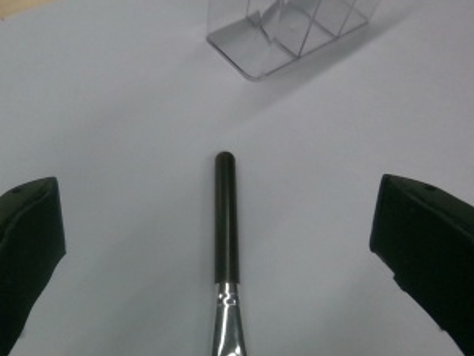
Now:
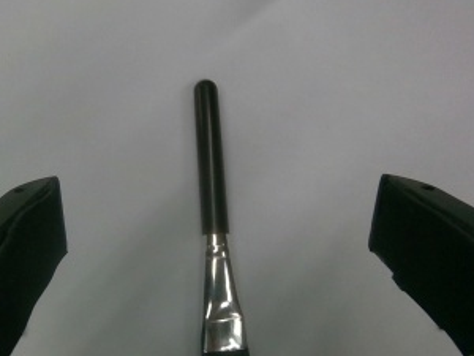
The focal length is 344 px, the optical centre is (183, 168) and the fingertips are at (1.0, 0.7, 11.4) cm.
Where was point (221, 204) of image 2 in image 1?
[235, 256]
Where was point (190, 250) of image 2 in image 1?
[201, 300]
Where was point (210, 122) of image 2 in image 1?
[228, 186]
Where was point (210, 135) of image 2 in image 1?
[228, 196]
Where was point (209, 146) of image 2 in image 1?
[226, 205]
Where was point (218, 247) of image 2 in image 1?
[230, 295]
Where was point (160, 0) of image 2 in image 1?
[191, 90]
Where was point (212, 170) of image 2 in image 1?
[228, 225]
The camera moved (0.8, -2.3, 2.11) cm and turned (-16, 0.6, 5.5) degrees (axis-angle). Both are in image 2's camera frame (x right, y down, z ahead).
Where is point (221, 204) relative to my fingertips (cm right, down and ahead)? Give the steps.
Same point in image 1: (235, 256)
Lens distortion: small
Without the rotation = (235, 256) rotated by (16, -0.6, -5.5) degrees = (233, 153)
Shift in y = 153 - 204 = -51 px
Pixels from centre = 153 - 168 = -15 px
Depth = (focal length * move down - pixels from centre * move ahead) / shift = (344 * (-2.3) - (-15) * 2.11) / (-51) = (-791.2 - (-31.65)) / (-51) = -759.55 / (-51) = 14.9 cm
Right of the camera = (x - centre x) * depth / focal length = (221 - 183) * 14.9 / 344 = 1.6 cm
Down from the camera = (y - centre y) * depth / focal length = (204 - 168) * 14.9 / 344 = 1.6 cm
Offset = (right, down, depth) - fingertips = (1.6, 1.6, 14.9) - (1.0, 0.7, 11.4) = (0.6, 0.9, 3.5) cm
Between the fingers? no
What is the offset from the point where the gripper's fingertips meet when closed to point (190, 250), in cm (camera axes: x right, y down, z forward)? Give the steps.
Same point in image 1: (201, 300)
Lens distortion: small
Without the rotation = (201, 300) rotated by (16, -0.6, -5.5) degrees = (204, 196)
Shift in y = 196 - 250 = -54 px
Pixels from centre = 196 - 168 = 28 px
Depth = (focal length * move down - pixels from centre * move ahead) / shift = (344 * (-2.3) - 28 * 2.11) / (-54) = (-791.2 - 59.08) / (-54) = -850.28 / (-54) = 15.7 cm
Right of the camera = (x - centre x) * depth / focal length = (190 - 183) * 15.7 / 344 = 0.3 cm
Down from the camera = (y - centre y) * depth / focal length = (250 - 168) * 15.7 / 344 = 3.7 cm
Offset = (right, down, depth) - fingertips = (0.3, 3.7, 15.7) - (1.0, 0.7, 11.4) = (-0.7, 3.0, 4.3) cm
Between the fingers? no
